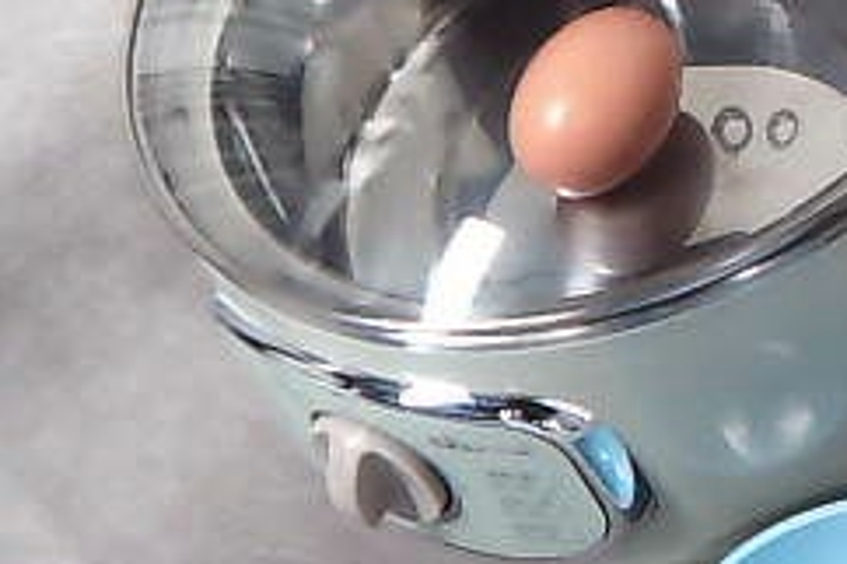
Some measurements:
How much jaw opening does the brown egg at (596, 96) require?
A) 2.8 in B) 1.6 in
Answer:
B
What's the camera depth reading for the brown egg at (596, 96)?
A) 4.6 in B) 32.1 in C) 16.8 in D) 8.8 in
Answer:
C
